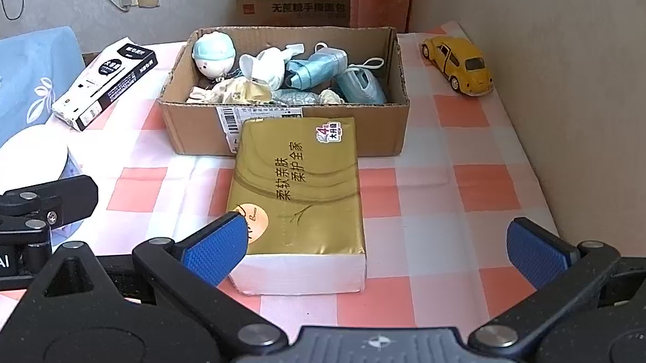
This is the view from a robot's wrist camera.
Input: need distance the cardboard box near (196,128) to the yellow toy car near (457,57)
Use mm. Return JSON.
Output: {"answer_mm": 300}
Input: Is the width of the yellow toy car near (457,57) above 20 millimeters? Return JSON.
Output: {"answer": true}
